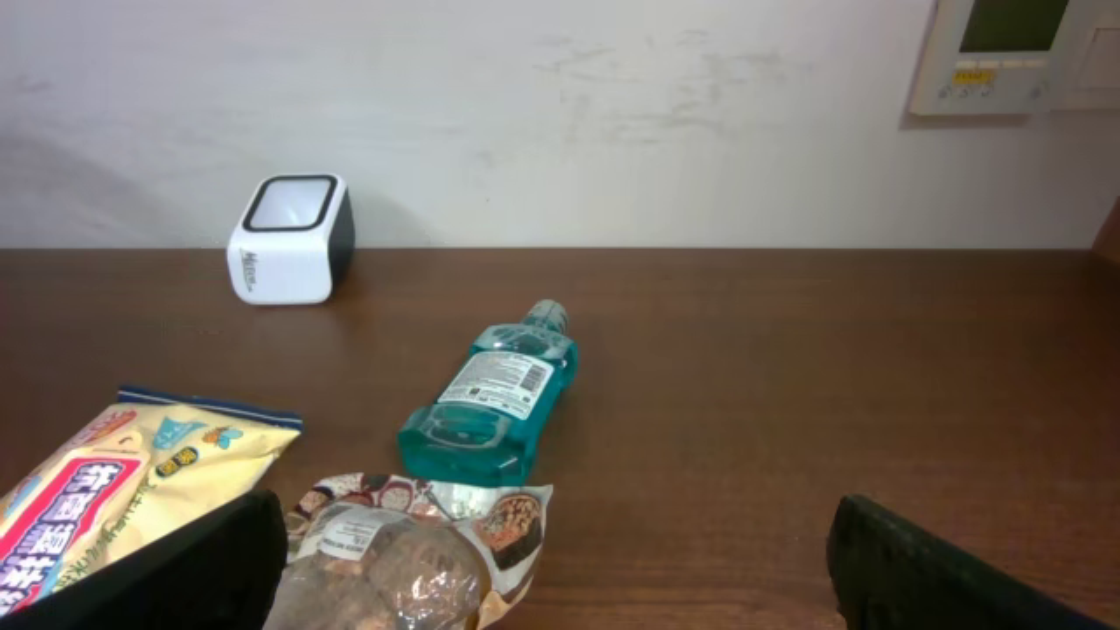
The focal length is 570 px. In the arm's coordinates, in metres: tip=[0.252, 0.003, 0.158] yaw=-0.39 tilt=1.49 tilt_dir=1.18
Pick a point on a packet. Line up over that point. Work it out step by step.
Packet: pixel (172, 454)
Spot straight below the gripper: below the picture
Offset right in the picture ≈ -0.205 m
Offset up in the picture ≈ 0.158 m
Picture right, in the arm's axes = (cos(yaw), sin(yaw)) = (cos(-0.39), sin(-0.39)) = (0.925, -0.380)
Picture up, in the arm's axes = (-sin(yaw), cos(yaw)) = (0.380, 0.925)
Move = offset right × picture right + offset up × picture up = -0.205 × (0.925, -0.380) + 0.158 × (0.380, 0.925) = (-0.130, 0.224) m
Goal = tip + move = (0.252, 0.003) + (-0.130, 0.224) = (0.122, 0.227) m
Length of the move = √((-0.130)² + 0.224²) = 0.259 m
Lined up before the move (within 0.02 m)? 0.259 ≥ 0.02, so no
